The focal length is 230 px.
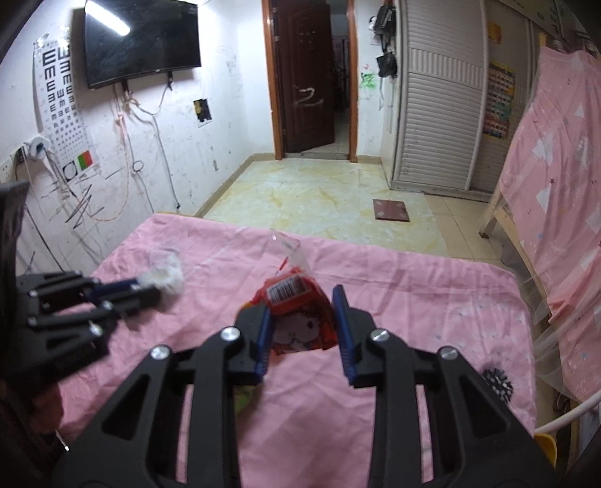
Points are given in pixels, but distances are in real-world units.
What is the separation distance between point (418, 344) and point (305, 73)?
8.947 ft

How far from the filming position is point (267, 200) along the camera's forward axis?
184.2cm

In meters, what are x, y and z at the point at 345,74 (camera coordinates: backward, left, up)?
(-2.312, -0.561, 2.113)

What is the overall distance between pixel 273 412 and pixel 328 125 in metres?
3.004

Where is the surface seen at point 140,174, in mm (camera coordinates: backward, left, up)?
(-1010, 878, 373)

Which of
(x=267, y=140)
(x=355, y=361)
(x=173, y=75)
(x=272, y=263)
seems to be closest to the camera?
(x=355, y=361)

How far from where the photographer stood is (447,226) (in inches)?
57.65

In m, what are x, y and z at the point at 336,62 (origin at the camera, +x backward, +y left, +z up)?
(-2.205, -0.436, 2.239)

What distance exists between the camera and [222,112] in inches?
68.86

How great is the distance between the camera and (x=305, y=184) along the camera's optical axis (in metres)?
2.006

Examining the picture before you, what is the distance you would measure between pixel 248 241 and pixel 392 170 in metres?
1.807

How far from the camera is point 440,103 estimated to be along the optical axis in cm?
128.8

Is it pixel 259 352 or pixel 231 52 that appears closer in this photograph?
pixel 259 352

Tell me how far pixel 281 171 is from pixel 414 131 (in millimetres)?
1325

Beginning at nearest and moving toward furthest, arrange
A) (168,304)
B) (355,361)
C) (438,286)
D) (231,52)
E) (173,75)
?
(355,361) → (168,304) → (438,286) → (173,75) → (231,52)

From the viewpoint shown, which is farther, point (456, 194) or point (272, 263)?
point (456, 194)

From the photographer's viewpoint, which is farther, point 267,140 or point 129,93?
point 267,140

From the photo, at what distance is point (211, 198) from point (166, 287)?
71.08 inches

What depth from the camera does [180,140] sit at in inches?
51.11

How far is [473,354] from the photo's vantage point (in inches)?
5.95

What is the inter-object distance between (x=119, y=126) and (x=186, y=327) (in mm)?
1182

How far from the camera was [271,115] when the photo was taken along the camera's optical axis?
218.1cm

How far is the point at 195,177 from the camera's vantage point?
154.7 cm
